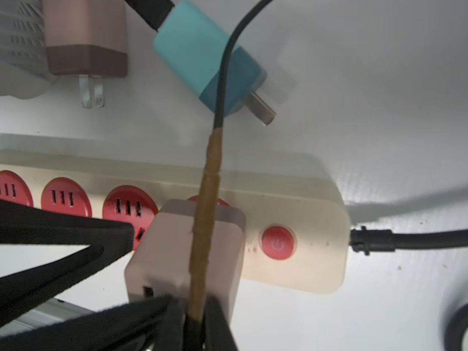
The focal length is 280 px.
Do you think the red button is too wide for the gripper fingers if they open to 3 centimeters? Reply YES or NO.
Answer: NO
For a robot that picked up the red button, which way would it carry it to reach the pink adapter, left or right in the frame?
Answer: left
